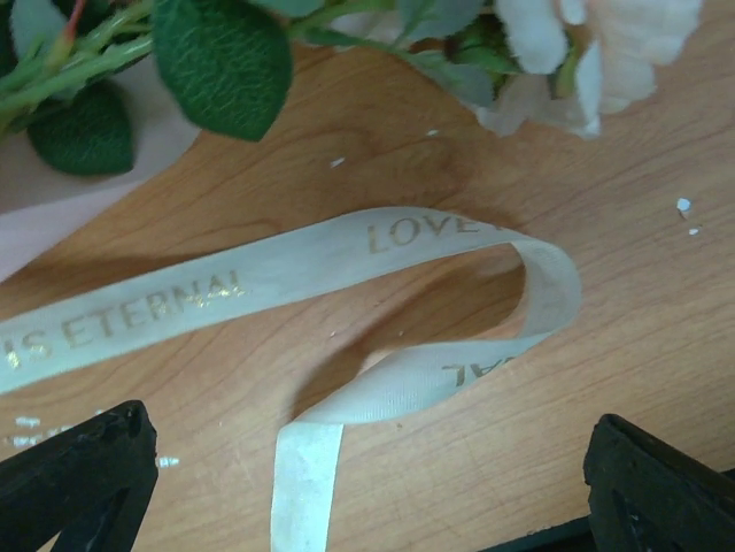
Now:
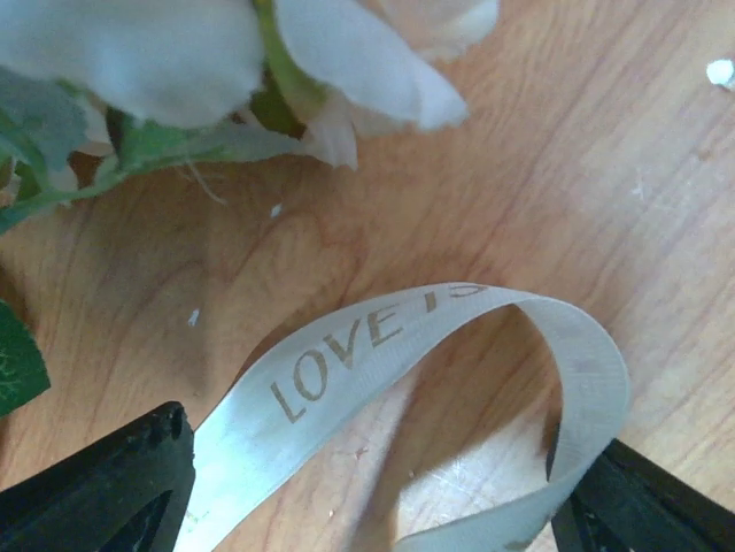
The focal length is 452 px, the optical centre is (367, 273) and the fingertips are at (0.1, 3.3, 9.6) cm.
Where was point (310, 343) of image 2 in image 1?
[411, 215]
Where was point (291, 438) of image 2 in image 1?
[361, 263]
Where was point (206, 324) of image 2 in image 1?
[342, 170]
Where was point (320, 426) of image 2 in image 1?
[390, 262]
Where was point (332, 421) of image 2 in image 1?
[400, 262]
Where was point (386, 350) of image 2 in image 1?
[463, 236]
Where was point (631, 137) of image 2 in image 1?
[627, 210]
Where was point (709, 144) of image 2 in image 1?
[660, 236]
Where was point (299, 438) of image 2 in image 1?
[368, 265]
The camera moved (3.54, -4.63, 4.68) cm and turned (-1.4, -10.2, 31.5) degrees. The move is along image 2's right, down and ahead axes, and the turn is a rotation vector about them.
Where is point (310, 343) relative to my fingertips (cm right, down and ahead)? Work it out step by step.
Match in image 1: (411, 215)
Lens distortion: small
Corrected for the turn = (411, 215) rotated by (1.4, 10.2, -31.5) degrees = (449, 166)
Disparity in y = 166 - 343 = -177 px
Pixels from centre = 166 - 273 = -107 px
Depth = (focal length · move down - pixels from centre · move ahead) / disparity = (452 · (-4.63) - (-107) · 4.68) / (-177) = (-2092.76 - (-500.76)) / (-177) = -1592 / (-177) = 9.0 cm
Right of the camera = (x - centre x) · depth / focal length = (310 - 367) · 9.0 / 452 = -1.1 cm
Down from the camera = (y - centre y) · depth / focal length = (343 - 273) · 9.0 / 452 = 1.4 cm
Offset = (right, down, depth) - fingertips = (-1.1, 1.4, 9.0) - (0.1, 3.3, 9.6) = (-1.2, -1.9, -0.6) cm
Would the fingertips close on that exact spot? no
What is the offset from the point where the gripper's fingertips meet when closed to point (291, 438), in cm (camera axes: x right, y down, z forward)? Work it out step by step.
Match in image 1: (361, 263)
Lens distortion: small
Corrected for the turn = (361, 263) rotated by (1.4, 10.2, -31.5) degrees = (431, 235)
Disparity in y = 235 - 438 = -203 px
Pixels from centre = 235 - 273 = -38 px
Depth = (focal length · move down - pixels from centre · move ahead) / disparity = (452 · (-4.63) - (-38) · 4.68) / (-203) = (-2092.76 - (-177.84)) / (-203) = -1914.92 / (-203) = 9.4 cm
Right of the camera = (x - centre x) · depth / focal length = (291 - 367) · 9.4 / 452 = -1.6 cm
Down from the camera = (y - centre y) · depth / focal length = (438 - 273) · 9.4 / 452 = 3.4 cm
Offset = (right, down, depth) - fingertips = (-1.6, 3.4, 9.4) - (0.1, 3.3, 9.6) = (-1.7, 0.1, -0.2) cm
Would the fingertips close on that exact spot? yes
